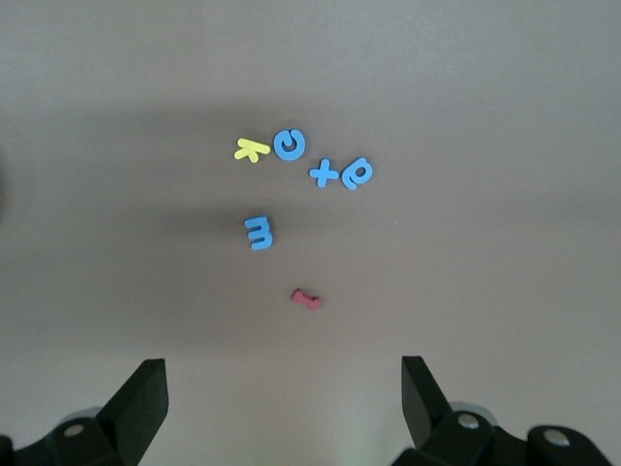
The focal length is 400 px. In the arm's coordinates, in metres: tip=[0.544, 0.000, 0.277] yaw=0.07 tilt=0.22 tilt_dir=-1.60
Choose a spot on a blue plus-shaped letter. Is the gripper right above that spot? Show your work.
Blue plus-shaped letter: pixel (322, 174)
Where the gripper would land: (303, 189)
Offset right in the picture ≈ 0.020 m
Offset up in the picture ≈ 0.018 m
Picture right, in the arm's axes = (cos(yaw), sin(yaw)) = (cos(0.07), sin(0.07)) = (0.998, 0.070)
Picture up, in the arm's axes = (-sin(yaw), cos(yaw)) = (-0.070, 0.998)
Move = offset right × picture right + offset up × picture up = 0.020 × (0.998, 0.070) + 0.018 × (-0.070, 0.998) = (0.019, 0.019) m
Goal = tip + move = (0.544, 0.000) + (0.019, 0.019) = (0.563, 0.019) m
Length of the move = √(0.019² + 0.019²) = 0.027 m
Lined up (within 0.02 m)? 0.027 ≥ 0.02, so no
